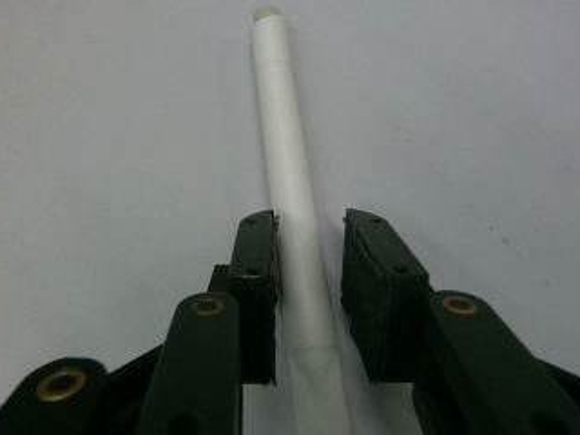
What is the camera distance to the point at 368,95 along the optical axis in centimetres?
13.6

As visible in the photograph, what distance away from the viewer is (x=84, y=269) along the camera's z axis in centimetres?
11.6

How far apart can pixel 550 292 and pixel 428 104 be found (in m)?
0.068

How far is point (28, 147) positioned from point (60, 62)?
3.9 cm

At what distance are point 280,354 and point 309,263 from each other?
2.2cm

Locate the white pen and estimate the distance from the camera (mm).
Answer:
(283, 154), 117 mm

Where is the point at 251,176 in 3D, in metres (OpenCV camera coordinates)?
(-0.013, -0.013, 0.126)

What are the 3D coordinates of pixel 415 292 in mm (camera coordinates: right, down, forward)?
(22, 13, 70)

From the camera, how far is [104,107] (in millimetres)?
139

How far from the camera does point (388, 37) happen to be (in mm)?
146

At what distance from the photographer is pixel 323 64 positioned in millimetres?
142

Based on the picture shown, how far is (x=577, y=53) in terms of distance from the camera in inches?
5.46

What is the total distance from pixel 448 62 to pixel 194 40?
0.094m

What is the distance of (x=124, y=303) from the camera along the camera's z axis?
112 mm

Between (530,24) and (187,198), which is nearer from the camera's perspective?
(187,198)

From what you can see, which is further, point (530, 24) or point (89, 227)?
point (530, 24)

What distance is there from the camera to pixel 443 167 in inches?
4.90
